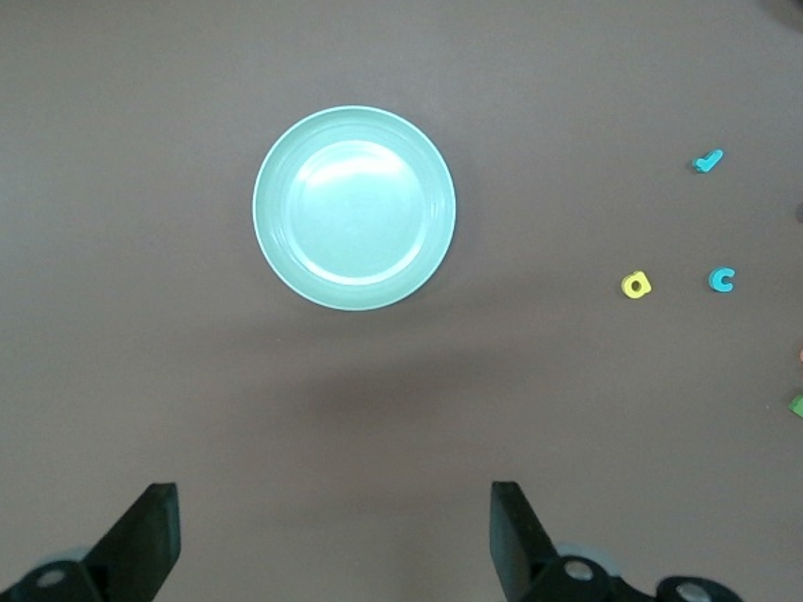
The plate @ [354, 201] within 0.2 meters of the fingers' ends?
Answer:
No.
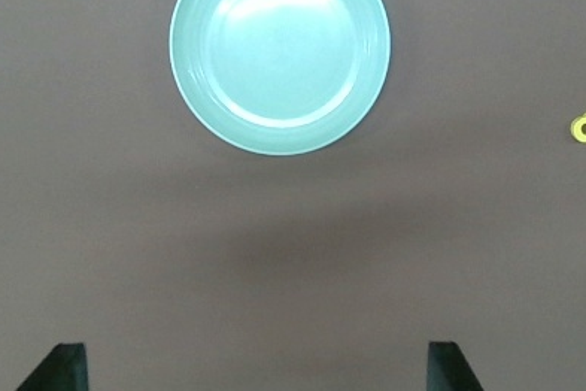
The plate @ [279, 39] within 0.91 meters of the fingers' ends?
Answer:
Yes.
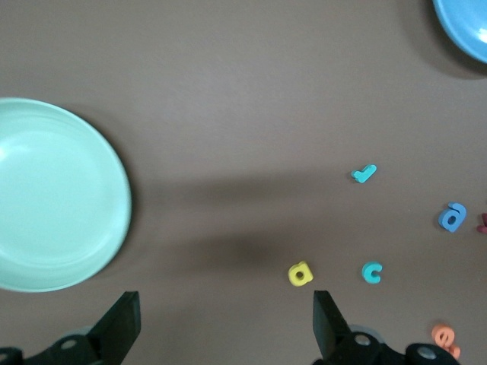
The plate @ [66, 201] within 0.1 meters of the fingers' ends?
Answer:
No.
